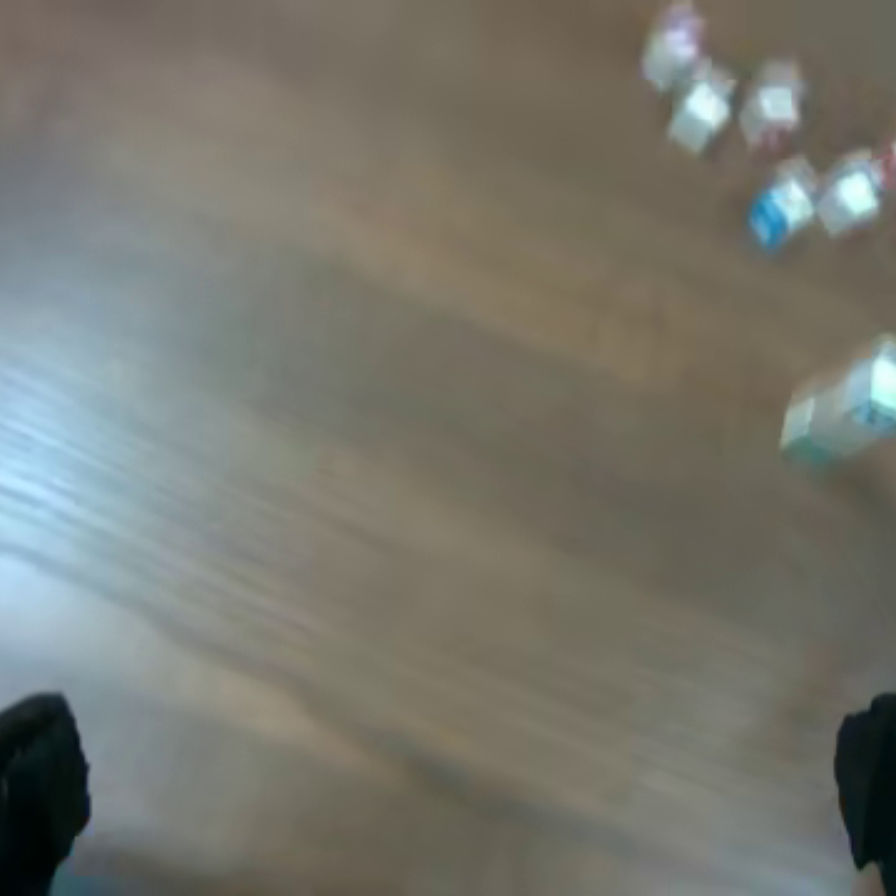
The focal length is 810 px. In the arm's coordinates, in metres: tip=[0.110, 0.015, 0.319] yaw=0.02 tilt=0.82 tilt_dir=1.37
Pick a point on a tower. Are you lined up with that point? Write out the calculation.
Tower: at (849, 406)
Going straight down, the gripper lands at: (312, 730)
Error right in the picture ≈ 0.296 m
Error up in the picture ≈ 0.185 m
Picture right, in the arm's axes = (cos(yaw), sin(yaw)) = (cos(0.02), sin(0.02)) = (1.000, 0.020)
Picture up, in the arm's axes = (-sin(yaw), cos(yaw)) = (-0.020, 1.000)
Move = error right × picture right + error up × picture up = 0.296 × (1.000, 0.020) + 0.185 × (-0.020, 1.000) = (0.292, 0.191) m
Goal = tip + move = (0.110, 0.015) + (0.292, 0.191) = (0.402, 0.206) m
Length of the move = √(0.292² + 0.191²) = 0.349 m
Lined up (within 0.02 m)? 0.349 ≥ 0.02, so no
